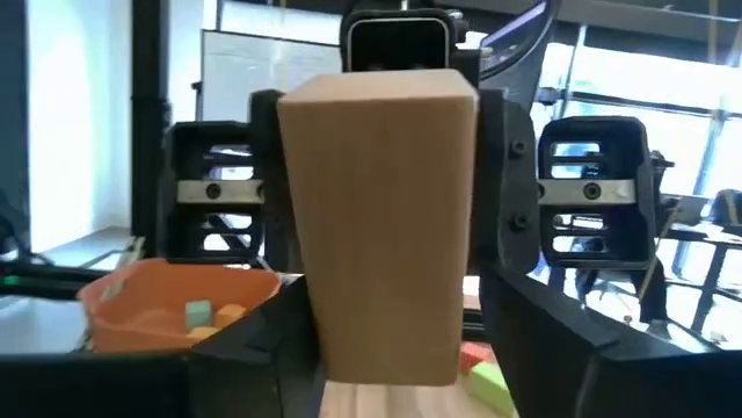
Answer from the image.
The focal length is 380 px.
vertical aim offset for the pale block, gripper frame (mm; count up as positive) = +29
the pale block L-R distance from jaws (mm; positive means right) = -10
